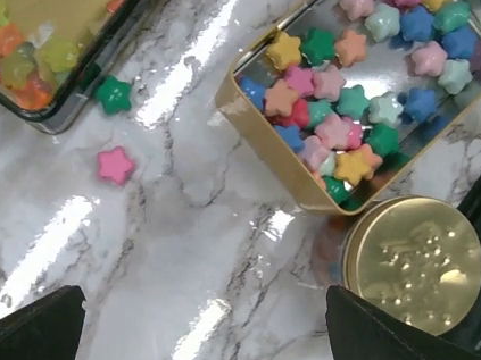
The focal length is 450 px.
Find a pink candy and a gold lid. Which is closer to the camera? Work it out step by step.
Pink candy: pixel (358, 1), depth ≈ 29.2 cm
Gold lid: pixel (414, 258), depth ≈ 25.3 cm
Compare the depths: 25.3 < 29.2
Closer to the camera: gold lid
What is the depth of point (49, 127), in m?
0.256
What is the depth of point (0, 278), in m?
0.276
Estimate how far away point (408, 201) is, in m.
0.251
